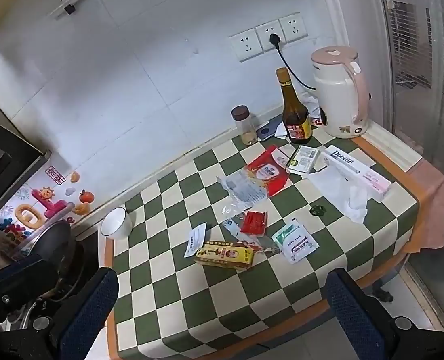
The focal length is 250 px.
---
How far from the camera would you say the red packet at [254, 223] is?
0.624 meters
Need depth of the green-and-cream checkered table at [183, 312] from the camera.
0.538 meters
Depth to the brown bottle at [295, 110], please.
0.698 meters
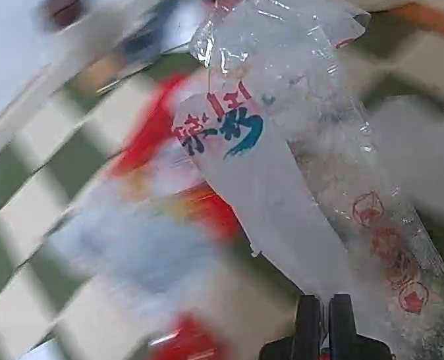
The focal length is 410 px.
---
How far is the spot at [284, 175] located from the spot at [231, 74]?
0.042 meters
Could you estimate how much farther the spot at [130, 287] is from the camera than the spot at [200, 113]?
0.193 meters
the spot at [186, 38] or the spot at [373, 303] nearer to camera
The spot at [373, 303]
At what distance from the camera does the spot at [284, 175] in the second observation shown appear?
0.133 meters
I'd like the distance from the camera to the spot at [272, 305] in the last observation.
0.292 meters
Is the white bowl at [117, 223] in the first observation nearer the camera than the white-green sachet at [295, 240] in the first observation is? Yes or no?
No
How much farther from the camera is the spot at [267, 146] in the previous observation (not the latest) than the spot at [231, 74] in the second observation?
0.673 meters
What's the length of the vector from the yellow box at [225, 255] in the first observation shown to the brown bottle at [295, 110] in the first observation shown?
0.456 meters
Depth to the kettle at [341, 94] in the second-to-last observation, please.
0.589 meters
